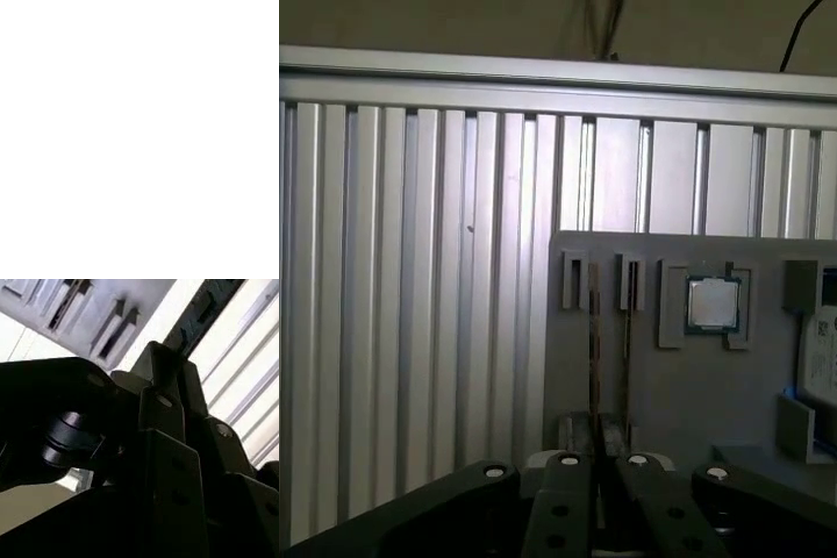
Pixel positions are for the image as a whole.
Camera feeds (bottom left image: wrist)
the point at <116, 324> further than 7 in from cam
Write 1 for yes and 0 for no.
1
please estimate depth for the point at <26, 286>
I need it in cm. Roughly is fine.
28 cm.
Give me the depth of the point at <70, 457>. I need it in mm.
109 mm.
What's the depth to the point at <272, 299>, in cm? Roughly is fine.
30 cm.
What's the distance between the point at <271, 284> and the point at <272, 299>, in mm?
10 mm.
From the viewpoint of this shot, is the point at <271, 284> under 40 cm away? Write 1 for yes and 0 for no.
1
